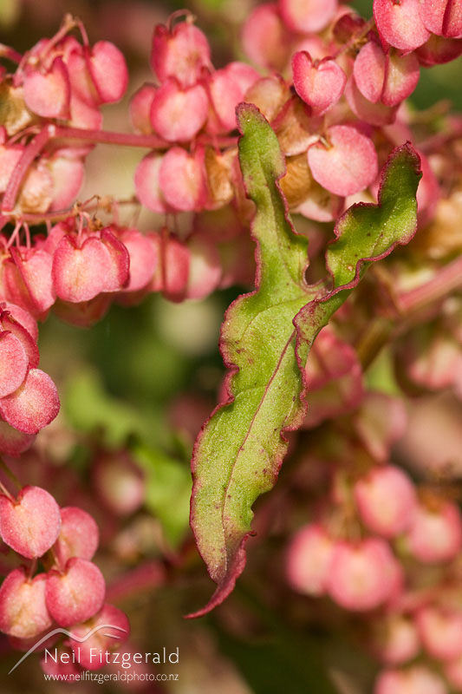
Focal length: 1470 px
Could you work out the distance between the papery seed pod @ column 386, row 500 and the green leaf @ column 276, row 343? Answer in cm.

2.9 centimetres

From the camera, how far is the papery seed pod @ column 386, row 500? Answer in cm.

10.9 centimetres

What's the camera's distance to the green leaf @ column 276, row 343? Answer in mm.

83 millimetres

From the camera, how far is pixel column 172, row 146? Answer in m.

0.091 metres

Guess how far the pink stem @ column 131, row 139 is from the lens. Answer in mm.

89 millimetres

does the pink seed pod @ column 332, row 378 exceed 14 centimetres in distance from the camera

no

